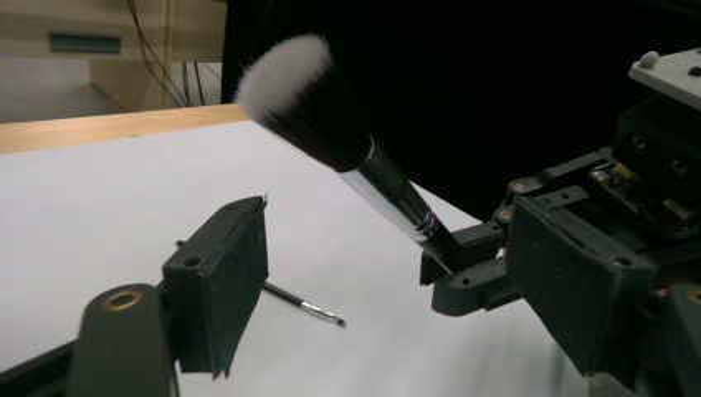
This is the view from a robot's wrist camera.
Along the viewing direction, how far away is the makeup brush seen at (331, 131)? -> Its depth is about 8.0 centimeters.
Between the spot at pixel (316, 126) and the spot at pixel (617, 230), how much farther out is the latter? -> Looks like 8.5 centimeters.
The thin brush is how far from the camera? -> Looks like 27.8 centimeters.
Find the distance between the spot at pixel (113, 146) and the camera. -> Somewhere near 37.5 centimeters.
